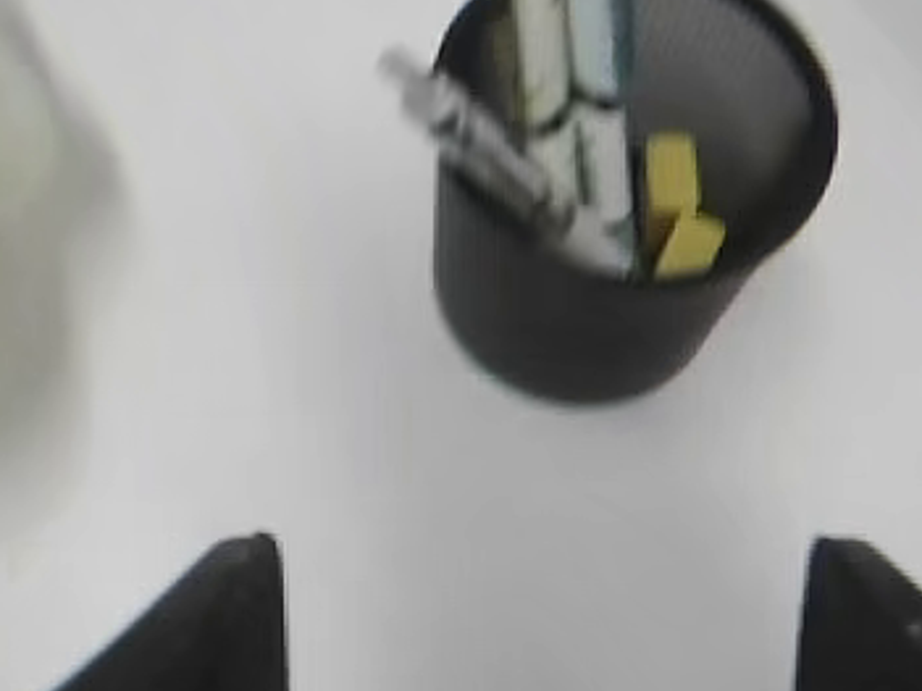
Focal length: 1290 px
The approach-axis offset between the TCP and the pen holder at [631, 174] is 215 millimeters.
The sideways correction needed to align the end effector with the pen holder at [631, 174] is 27 millimeters to the right.
